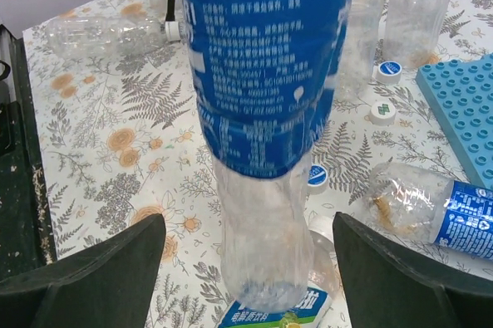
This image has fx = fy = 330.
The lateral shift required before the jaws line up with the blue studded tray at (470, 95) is 24.8cm to the right.
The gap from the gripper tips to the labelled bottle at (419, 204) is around 18.8cm.
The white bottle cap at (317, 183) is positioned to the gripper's right.
